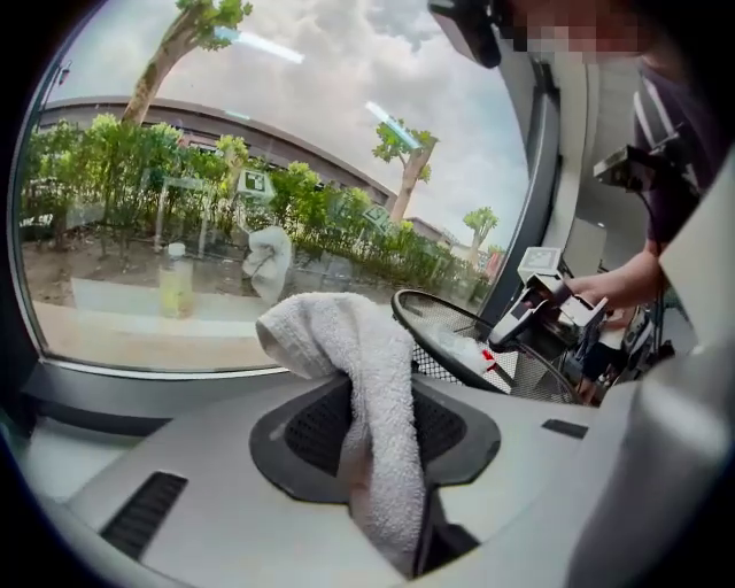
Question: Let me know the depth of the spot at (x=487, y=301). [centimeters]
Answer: Looks like 92.1 cm.

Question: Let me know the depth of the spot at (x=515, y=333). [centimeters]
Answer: Looks like 22.9 cm.

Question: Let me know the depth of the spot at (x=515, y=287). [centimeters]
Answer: Looks like 82.5 cm.

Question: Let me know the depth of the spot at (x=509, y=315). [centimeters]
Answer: Looks like 23.0 cm.

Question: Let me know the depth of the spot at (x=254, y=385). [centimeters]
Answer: Looks like 22.4 cm.

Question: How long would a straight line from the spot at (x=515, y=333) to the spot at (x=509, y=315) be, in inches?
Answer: 1.3 in

